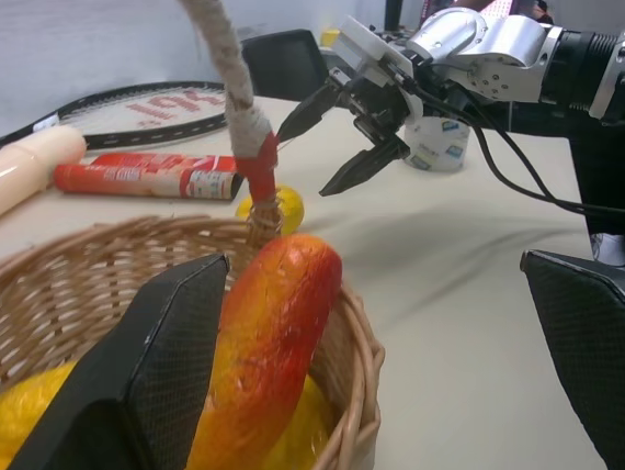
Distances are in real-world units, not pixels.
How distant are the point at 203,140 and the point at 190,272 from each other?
59.1 centimetres

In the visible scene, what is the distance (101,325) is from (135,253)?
0.045 meters

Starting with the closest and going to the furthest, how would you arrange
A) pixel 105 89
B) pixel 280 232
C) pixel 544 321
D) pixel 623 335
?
pixel 623 335 → pixel 544 321 → pixel 280 232 → pixel 105 89

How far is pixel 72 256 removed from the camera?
0.755ft

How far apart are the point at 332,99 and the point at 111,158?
292 millimetres

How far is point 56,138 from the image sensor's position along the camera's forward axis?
494 millimetres

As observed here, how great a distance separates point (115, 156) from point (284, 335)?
440 mm

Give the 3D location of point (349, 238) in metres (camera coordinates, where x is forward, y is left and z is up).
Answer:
(0.414, -0.035, -0.004)

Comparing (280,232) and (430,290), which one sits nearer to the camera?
(280,232)

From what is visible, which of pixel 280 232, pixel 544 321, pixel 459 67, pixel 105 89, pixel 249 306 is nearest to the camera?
pixel 544 321

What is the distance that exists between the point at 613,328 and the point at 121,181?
492mm

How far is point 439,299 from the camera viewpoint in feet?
1.134

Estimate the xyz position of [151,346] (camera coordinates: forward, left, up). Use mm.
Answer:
(63, 23, -16)

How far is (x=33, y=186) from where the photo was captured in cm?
46.2

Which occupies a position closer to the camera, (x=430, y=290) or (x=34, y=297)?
(x=34, y=297)

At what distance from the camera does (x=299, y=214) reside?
0.407 m

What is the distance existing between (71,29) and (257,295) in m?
0.717

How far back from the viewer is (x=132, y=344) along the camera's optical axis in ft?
0.208

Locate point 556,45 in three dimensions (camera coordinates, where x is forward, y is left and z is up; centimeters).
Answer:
(30.8, -17.8, 13.9)

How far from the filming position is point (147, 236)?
252 millimetres

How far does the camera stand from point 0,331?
20.7 centimetres

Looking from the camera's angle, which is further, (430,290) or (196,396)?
(430,290)

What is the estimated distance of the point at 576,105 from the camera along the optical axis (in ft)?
1.053
